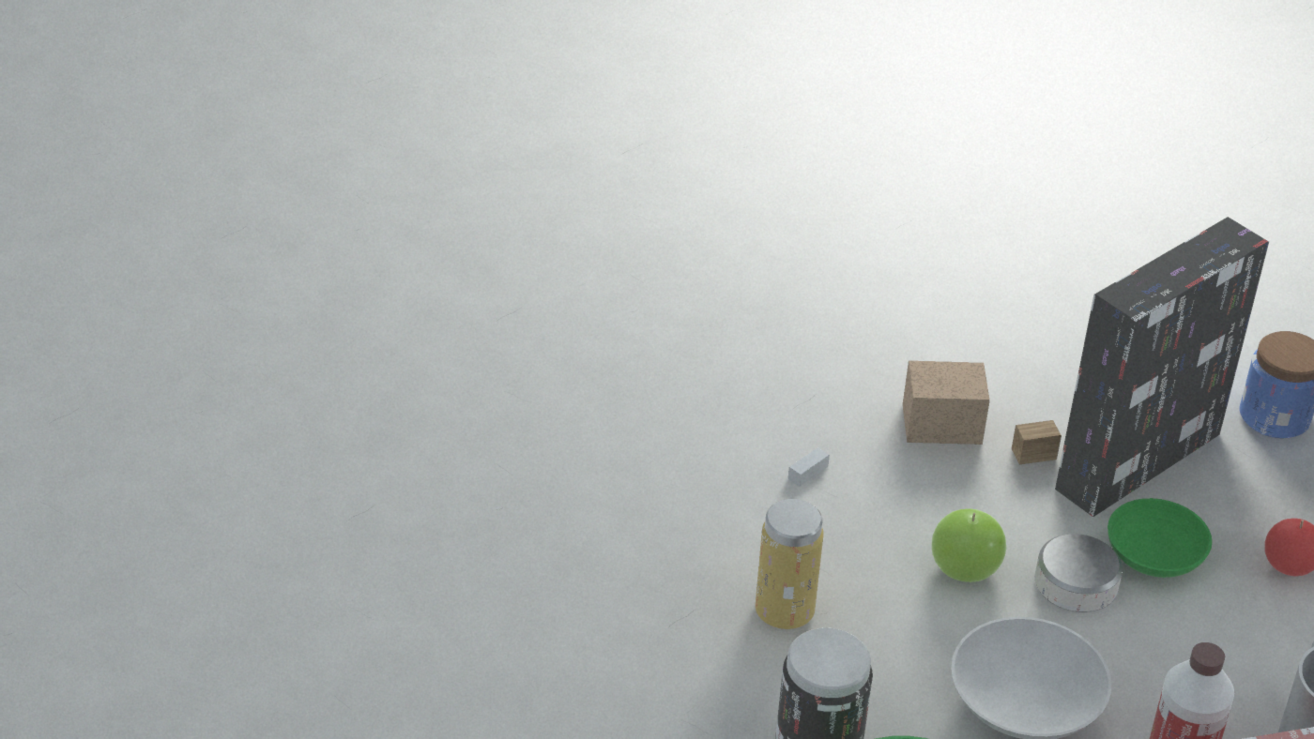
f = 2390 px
[request] Based on this photo, what's the distance between the box at pixel x=1159, y=364 and the block at pixel x=1036, y=442? No need to be exact.
[reply] The real-world distance between the box at pixel x=1159, y=364 and the block at pixel x=1036, y=442 is approximately 0.2 m.
[request] Distance of pixel x=771, y=579 from the lens? No need to be exact.
[reply] Relative to the camera, pixel x=771, y=579 sits at a depth of 2.3 m.
[request] Depth reading at the jar at pixel x=825, y=686? No need to be exact.
[reply] From the lens, the jar at pixel x=825, y=686 is about 2.2 m away.
[request] How far from the can at pixel x=1078, y=573 is the jar at pixel x=825, y=686? No need to be exact.
[reply] The actual distance between the jar at pixel x=825, y=686 and the can at pixel x=1078, y=573 is close to 0.4 m.
[request] Give me the range from the camera to the can at pixel x=1078, y=573. No need to be exact.
[reply] The distance from the camera to the can at pixel x=1078, y=573 is 2.4 m.
[request] Guess how far pixel x=786, y=546 is from the lens. No need to be exact.
[reply] From the look of it, pixel x=786, y=546 is 2.3 m from the camera.
[request] Could you estimate how far the block at pixel x=1036, y=442 is from the camera? No need to be exact.
[reply] The block at pixel x=1036, y=442 is at a depth of 2.6 m.
